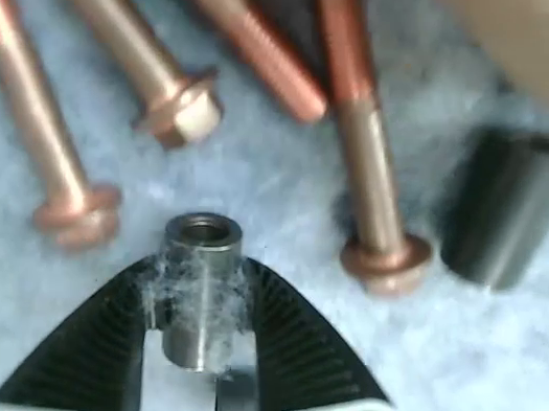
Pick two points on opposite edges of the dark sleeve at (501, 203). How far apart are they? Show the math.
Real size ≈ 3.4 cm
Edge pixels: (475, 282), (526, 130)
Apparent size = √((526 - 475)² + (282 - 130)²) = 160 px
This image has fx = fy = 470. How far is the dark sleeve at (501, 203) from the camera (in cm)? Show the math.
Distance = focal length · real size / apparent size = 470 · 3.4 / 160 = 10.0 cm
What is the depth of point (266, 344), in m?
0.094
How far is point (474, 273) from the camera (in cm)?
10.5
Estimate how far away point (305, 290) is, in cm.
12.4
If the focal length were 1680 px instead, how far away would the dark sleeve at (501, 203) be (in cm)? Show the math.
Distance = focal length · real size / apparent size = 1680 · 3.4 / 160 = 35.7 cm
